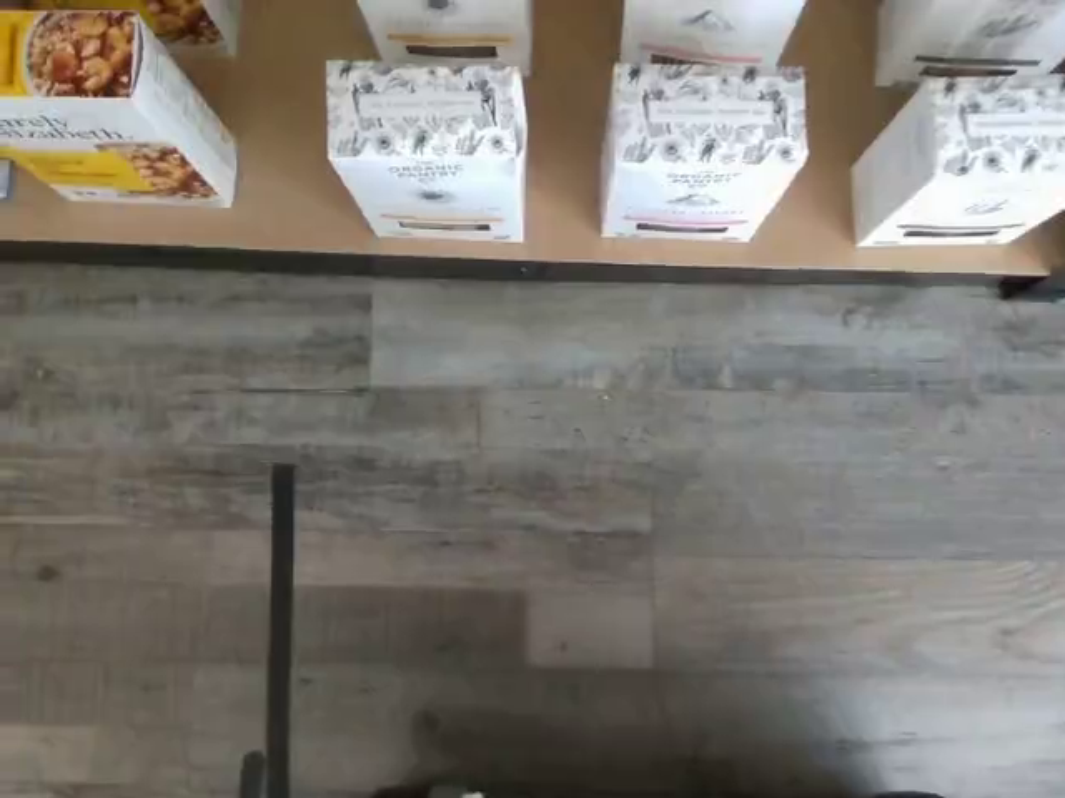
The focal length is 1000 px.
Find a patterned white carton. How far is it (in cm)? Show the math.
Position in the image: (426, 140)
Opposite edges: (328, 149), (524, 154)
Apparent span = sqrt((524 - 328)**2 + (154 - 149)**2) = 196 px
Real span ~ 12.3 cm
Distance from the camera = focal length * real span / apparent span = 1000 * 12.3 / 196 = 62.8 cm
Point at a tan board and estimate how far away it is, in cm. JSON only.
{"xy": [293, 206], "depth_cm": 81.6}
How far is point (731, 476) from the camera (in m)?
0.861
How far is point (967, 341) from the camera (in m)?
0.875
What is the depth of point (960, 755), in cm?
83.4
